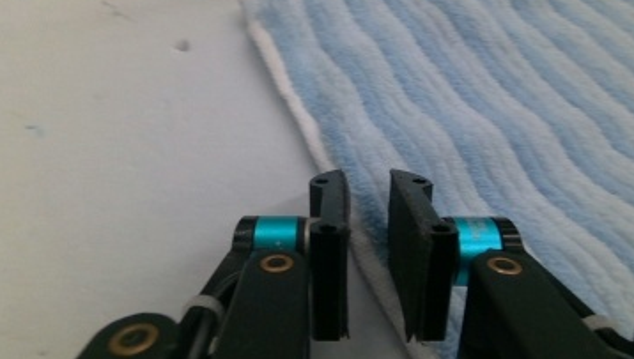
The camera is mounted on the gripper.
- Measure the straight-line distance from the surface at [425, 351] to the surface at [224, 129]. [cm]
= 9.3
- How far away does the surface at [202, 179] sit from the point where this was shot (cm)?
= 12.2
- What's the range from the camera to the surface at [224, 129] (cm)?
= 13.3
